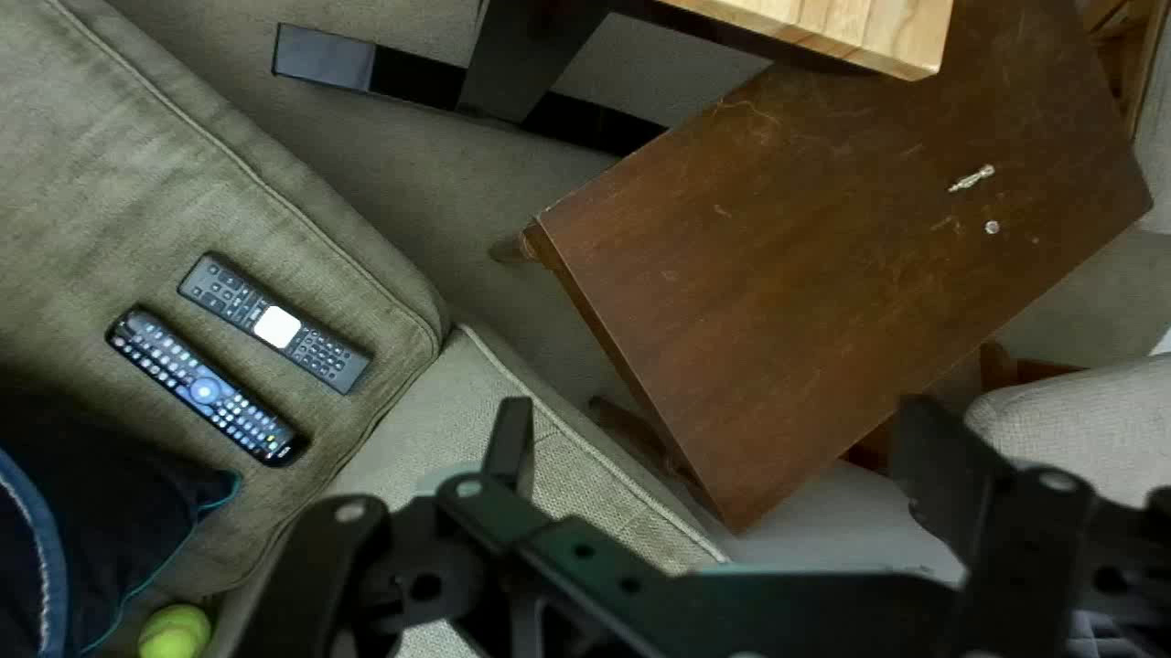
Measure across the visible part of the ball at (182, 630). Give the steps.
True size ≈ 6.9 cm
Edge pixels: (142, 630), (212, 630)
Size in the image = 212 - 142 = 70 px
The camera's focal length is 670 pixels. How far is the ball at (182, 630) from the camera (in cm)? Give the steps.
Depth = focal length * true size / size in the image = 670 * 6.9 / 70 = 66.0 cm
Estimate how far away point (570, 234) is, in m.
0.621
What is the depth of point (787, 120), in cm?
66.6
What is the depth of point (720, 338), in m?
0.667
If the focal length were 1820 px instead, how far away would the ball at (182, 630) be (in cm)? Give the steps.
Depth = focal length * true size / size in the image = 1820 * 6.9 / 70 = 179.4 cm
